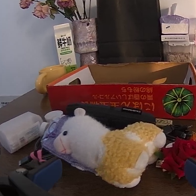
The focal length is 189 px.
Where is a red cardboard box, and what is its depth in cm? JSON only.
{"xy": [123, 96], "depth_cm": 36.3}
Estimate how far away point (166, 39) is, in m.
0.610
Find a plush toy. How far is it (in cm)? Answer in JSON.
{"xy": [115, 147], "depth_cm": 19.7}
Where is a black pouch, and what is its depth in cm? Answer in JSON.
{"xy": [111, 113], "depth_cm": 29.0}
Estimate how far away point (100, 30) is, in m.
0.713
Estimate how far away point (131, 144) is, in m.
0.199
